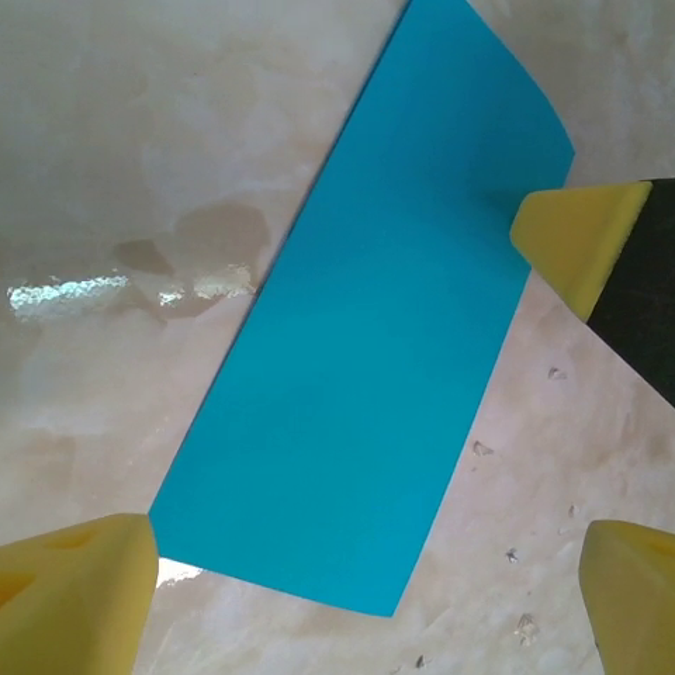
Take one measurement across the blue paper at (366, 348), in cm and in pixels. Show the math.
True span ≈ 19.7 cm
Endpoints: (262, 584), (501, 45)
Apparent span = √((501 − 262)² + (584 − 45)²) = 590 px
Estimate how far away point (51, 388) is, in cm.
12.2
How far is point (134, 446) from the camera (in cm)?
13.4
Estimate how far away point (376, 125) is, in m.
0.17
